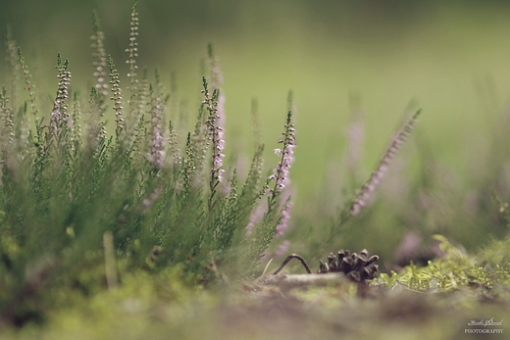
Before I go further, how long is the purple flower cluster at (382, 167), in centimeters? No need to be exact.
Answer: 10 cm
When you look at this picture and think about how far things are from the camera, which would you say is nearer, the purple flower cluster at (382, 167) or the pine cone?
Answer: The pine cone
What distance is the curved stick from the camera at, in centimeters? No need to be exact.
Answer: 65 cm
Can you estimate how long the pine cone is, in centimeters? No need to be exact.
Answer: 4 cm
